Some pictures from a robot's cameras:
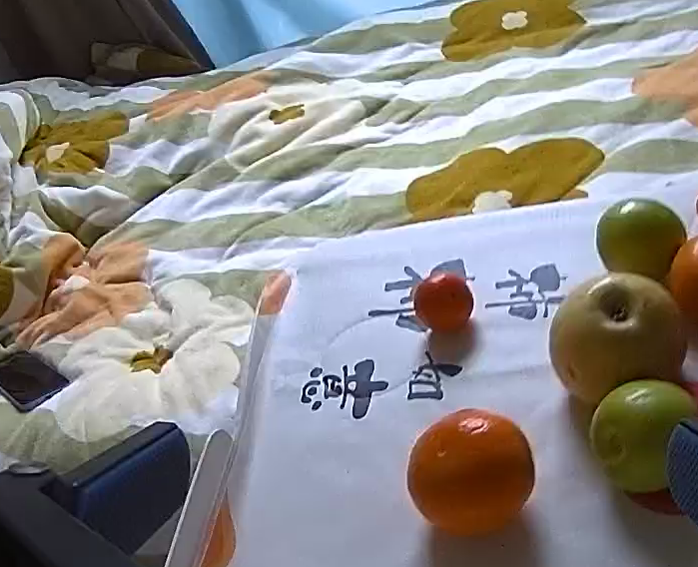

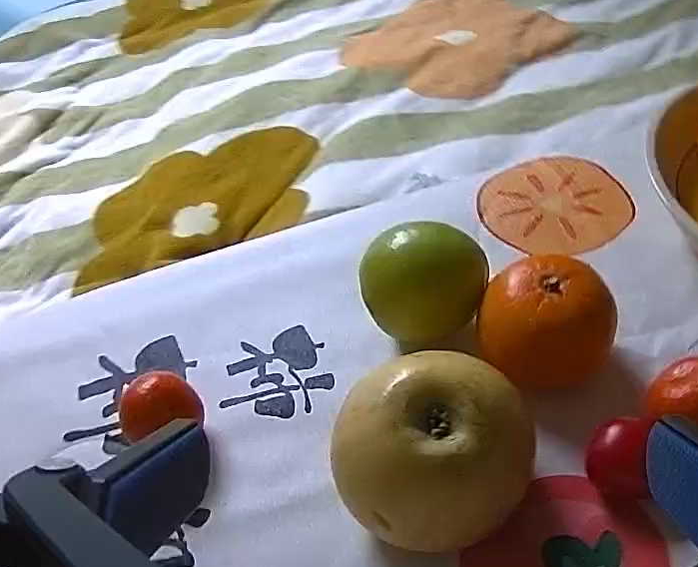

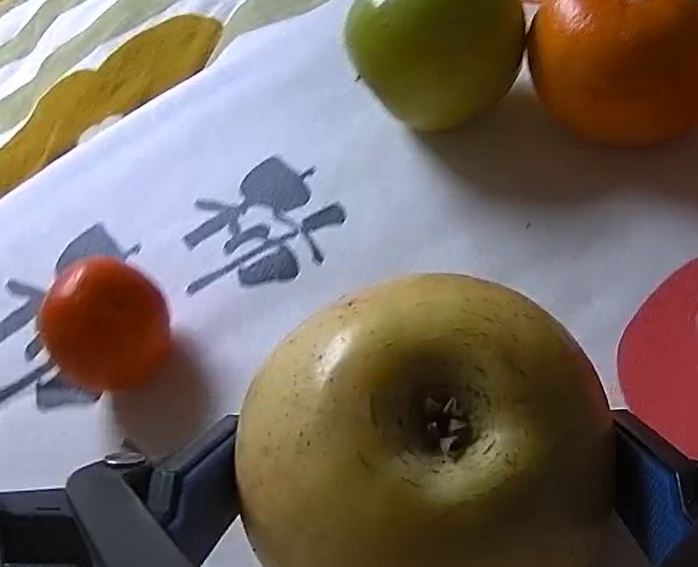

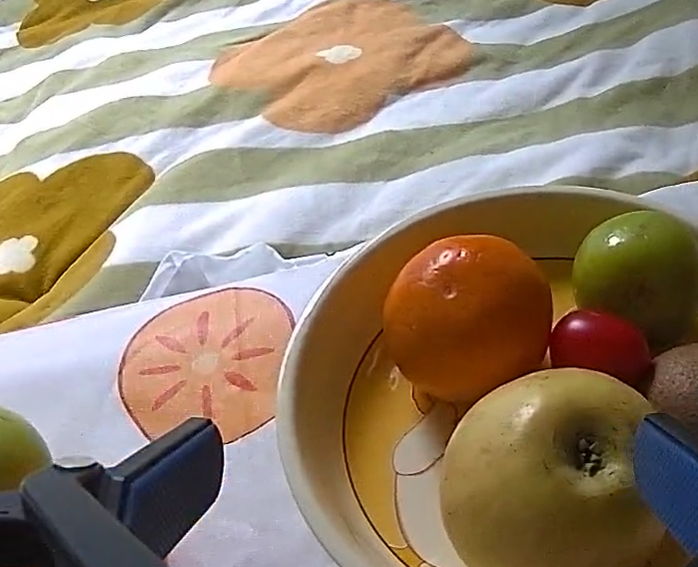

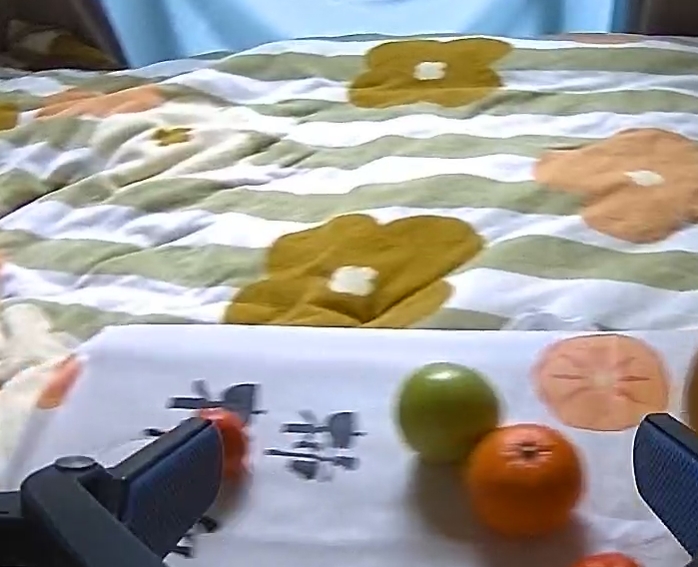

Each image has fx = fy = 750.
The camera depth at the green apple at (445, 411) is 372 mm.
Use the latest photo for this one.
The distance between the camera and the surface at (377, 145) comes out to 1086 mm.
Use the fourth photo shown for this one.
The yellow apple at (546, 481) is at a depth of 188 mm.
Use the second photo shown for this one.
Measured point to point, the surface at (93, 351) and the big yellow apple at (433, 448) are 212 mm apart.
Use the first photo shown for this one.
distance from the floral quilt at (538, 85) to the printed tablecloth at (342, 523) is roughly 869 mm
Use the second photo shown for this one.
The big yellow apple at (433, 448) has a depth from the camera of 234 mm.
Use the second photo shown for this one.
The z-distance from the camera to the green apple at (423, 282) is 310 mm.
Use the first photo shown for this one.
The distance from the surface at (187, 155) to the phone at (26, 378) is 488 mm.
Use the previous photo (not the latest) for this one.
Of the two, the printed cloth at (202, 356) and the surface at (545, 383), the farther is the printed cloth at (202, 356).
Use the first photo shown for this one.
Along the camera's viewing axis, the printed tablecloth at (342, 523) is 379 mm out.
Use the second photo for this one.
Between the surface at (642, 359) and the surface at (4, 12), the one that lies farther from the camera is the surface at (4, 12).
